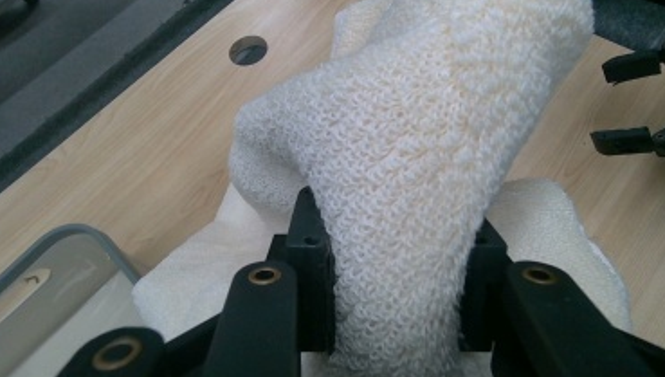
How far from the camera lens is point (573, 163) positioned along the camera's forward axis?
1.227 ft

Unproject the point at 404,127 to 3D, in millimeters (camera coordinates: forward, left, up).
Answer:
(79, -15, 12)

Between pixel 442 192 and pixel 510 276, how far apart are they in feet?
0.067

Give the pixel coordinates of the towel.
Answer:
[424,137]

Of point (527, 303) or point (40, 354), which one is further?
point (40, 354)

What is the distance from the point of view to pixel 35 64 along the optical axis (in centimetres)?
138.8

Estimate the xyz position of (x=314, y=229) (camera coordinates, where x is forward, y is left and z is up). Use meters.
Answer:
(0.084, 0.004, -0.009)

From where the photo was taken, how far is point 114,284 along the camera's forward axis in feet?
1.220

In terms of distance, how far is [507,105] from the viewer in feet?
0.267

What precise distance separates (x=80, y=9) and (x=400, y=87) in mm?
1825

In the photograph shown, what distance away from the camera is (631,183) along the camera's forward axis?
35.9 centimetres

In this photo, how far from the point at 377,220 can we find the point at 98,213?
42.3cm

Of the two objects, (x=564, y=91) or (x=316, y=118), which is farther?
(x=564, y=91)

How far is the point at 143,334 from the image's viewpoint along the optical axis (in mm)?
62

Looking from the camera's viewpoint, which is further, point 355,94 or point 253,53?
point 253,53

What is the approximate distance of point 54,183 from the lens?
43.8 cm

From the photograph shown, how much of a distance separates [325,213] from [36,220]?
18.14 inches

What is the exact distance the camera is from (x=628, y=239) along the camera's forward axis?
0.339 m
